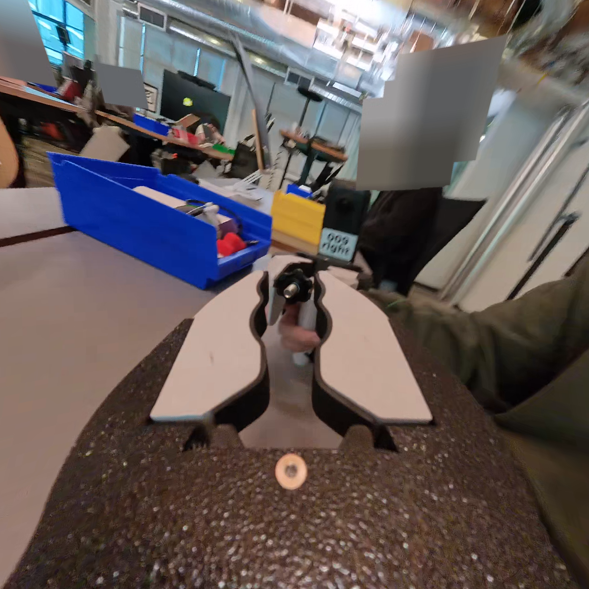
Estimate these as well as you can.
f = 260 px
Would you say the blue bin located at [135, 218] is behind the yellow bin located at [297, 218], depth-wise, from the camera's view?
No

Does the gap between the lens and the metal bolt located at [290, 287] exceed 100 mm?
Yes

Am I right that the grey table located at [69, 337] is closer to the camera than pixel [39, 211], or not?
Yes

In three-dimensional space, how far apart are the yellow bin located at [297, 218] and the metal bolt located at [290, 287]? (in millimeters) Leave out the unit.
680

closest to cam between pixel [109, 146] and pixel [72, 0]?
pixel [109, 146]

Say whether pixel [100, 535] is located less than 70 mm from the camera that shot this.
Yes

